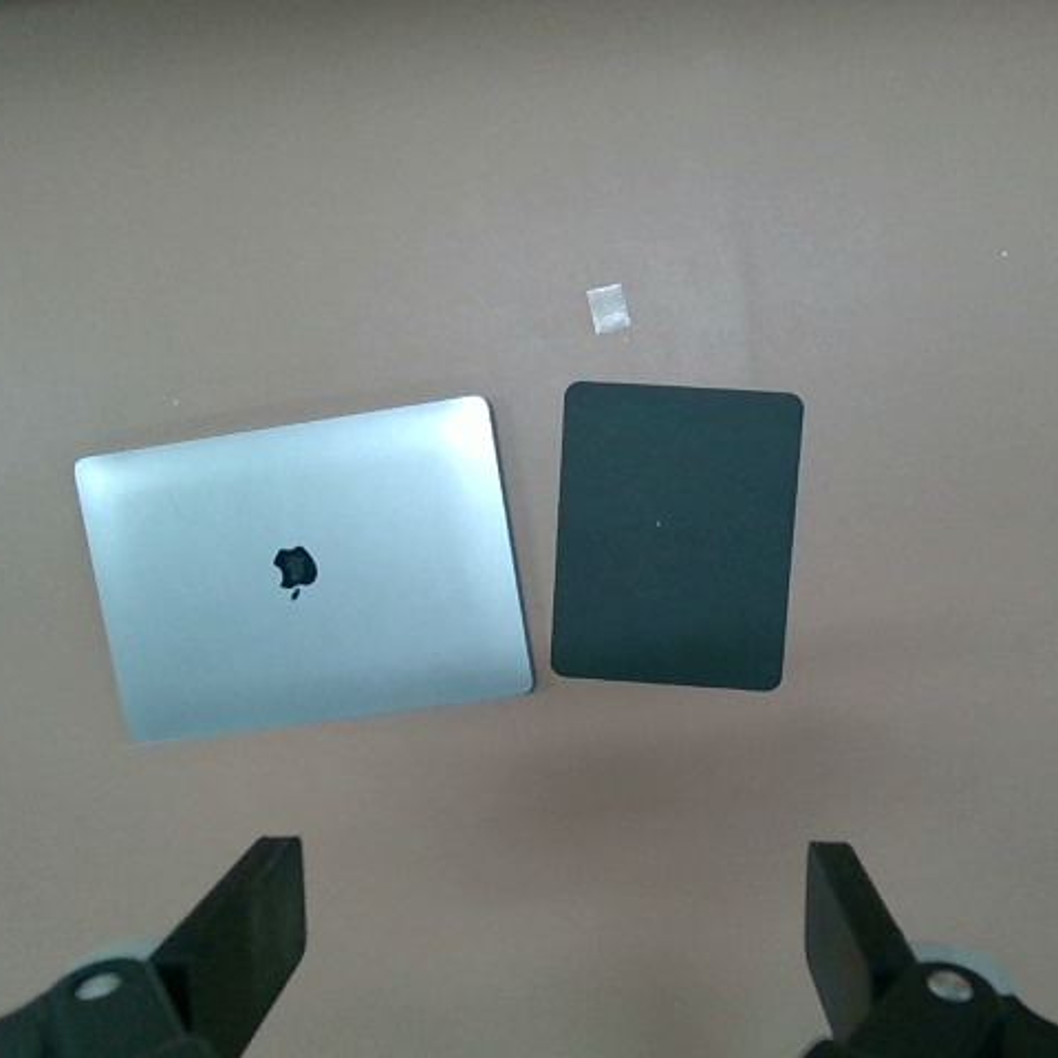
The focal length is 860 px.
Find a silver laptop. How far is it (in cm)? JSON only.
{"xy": [311, 571], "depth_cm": 59.7}
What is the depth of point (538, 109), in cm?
56.7
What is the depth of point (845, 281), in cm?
56.5
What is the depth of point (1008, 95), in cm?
54.7
